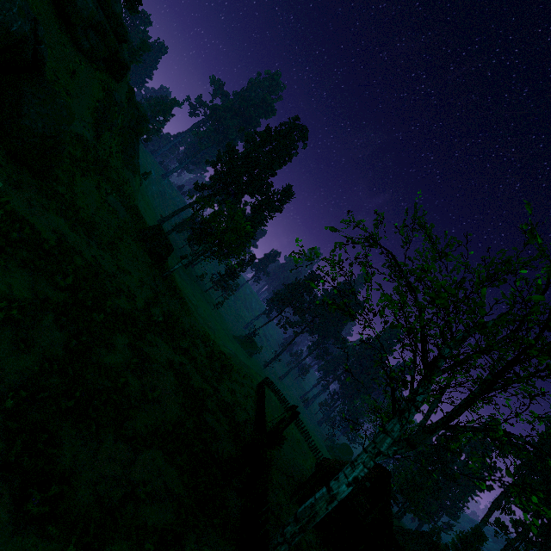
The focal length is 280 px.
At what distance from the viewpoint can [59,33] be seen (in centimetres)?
1886

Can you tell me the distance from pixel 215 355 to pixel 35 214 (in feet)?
62.7

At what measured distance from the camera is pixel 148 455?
910 cm

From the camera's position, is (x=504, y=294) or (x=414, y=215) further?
(x=504, y=294)

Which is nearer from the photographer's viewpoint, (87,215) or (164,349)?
(164,349)

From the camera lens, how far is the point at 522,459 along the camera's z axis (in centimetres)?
6675

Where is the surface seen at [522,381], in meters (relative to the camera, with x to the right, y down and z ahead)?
(6.39, 2.75, 7.13)

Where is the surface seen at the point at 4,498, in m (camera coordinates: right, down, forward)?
(-5.41, 4.47, 5.51)

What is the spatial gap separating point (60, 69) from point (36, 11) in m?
2.95

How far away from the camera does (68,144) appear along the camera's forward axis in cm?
1820

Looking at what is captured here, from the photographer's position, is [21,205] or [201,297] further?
[201,297]

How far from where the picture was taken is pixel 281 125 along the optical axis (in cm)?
6462

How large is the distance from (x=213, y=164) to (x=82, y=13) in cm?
3591

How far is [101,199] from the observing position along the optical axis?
1997 cm

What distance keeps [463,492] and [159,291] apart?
101m

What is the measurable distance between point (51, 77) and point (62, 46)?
271 cm

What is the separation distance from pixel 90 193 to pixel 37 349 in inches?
568

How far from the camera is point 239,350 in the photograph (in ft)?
184

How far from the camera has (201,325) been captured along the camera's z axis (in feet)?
122

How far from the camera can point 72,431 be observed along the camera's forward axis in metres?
7.74

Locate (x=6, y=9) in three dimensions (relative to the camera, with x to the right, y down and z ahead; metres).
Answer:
(-11.02, -10.91, 11.28)

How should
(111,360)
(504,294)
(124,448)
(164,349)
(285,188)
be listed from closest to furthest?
(124,448)
(111,360)
(504,294)
(164,349)
(285,188)

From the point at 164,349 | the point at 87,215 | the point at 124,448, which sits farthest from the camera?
the point at 87,215
